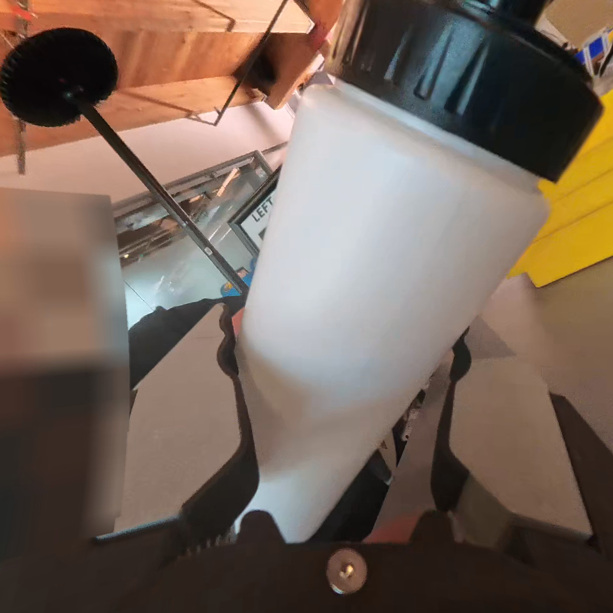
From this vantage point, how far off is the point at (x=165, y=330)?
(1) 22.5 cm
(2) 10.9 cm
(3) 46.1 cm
3
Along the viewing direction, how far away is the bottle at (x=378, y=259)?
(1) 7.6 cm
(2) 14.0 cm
1
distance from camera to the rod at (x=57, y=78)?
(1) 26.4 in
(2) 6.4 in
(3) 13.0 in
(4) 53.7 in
4
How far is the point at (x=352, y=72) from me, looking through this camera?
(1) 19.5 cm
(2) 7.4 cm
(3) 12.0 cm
2
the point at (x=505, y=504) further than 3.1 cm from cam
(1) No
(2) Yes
2
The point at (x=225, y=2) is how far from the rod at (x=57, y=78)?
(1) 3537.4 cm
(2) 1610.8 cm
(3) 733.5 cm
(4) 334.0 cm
4
